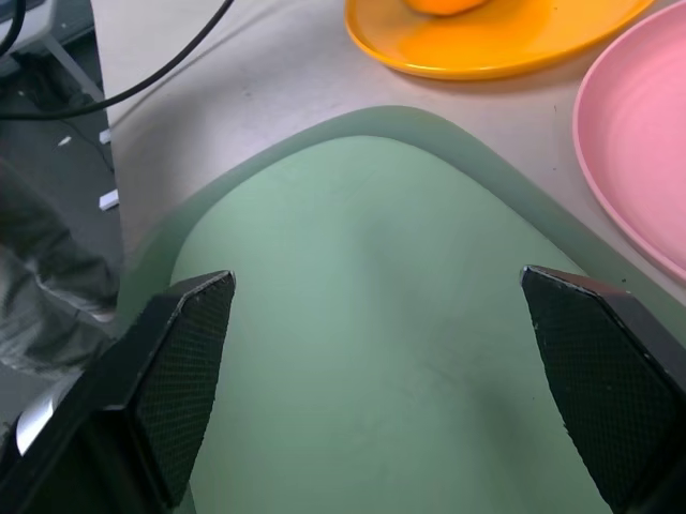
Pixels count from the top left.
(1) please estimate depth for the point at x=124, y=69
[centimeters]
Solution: 39.1
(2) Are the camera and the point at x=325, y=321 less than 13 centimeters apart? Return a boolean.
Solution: False
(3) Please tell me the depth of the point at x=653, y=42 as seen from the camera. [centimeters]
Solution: 20.4
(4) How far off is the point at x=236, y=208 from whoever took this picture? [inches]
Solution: 9.8
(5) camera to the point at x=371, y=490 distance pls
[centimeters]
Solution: 14.9
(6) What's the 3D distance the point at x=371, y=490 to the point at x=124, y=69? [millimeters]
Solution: 412
